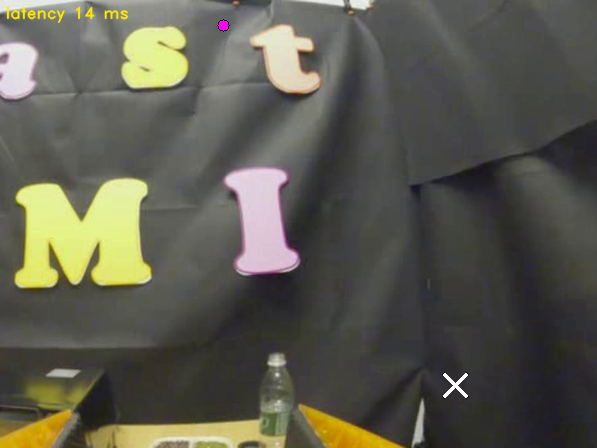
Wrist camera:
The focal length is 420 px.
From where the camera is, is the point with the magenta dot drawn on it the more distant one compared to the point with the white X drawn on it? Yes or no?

yes

